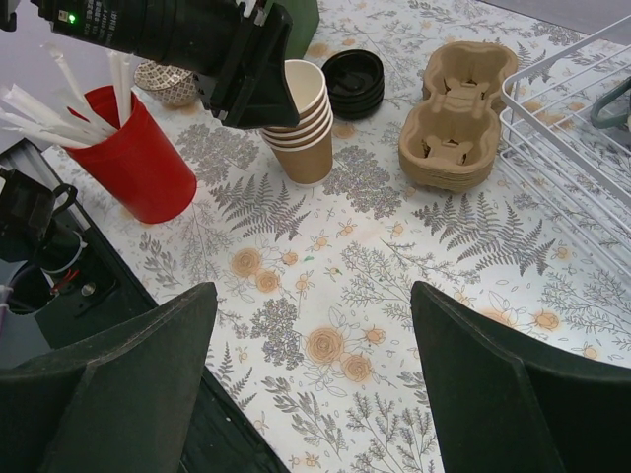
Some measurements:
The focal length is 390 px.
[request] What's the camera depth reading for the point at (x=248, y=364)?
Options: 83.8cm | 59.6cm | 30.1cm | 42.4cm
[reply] 42.4cm
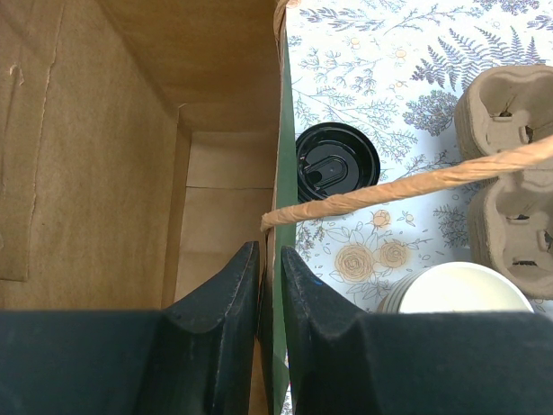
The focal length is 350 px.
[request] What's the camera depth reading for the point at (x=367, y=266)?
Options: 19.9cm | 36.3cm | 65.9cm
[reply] 36.3cm
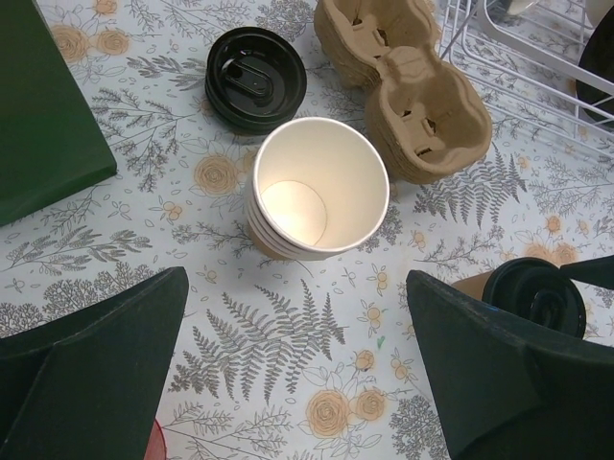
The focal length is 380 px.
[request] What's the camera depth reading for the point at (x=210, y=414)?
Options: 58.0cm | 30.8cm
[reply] 30.8cm
